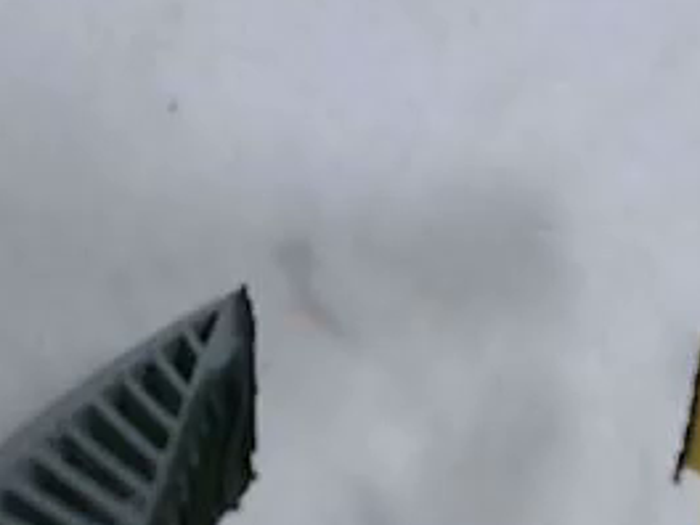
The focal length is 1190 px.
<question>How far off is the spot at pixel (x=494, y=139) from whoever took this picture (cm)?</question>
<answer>14.3 cm.</answer>
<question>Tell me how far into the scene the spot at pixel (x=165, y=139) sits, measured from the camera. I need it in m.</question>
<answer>0.142 m.</answer>
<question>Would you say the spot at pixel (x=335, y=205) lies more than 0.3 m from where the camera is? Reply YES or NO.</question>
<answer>NO.</answer>
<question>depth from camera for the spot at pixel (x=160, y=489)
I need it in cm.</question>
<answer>10.2 cm.</answer>
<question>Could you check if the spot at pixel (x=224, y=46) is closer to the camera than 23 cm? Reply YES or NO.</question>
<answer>YES.</answer>
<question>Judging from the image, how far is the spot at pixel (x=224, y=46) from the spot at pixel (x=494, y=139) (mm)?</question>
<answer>34 mm.</answer>
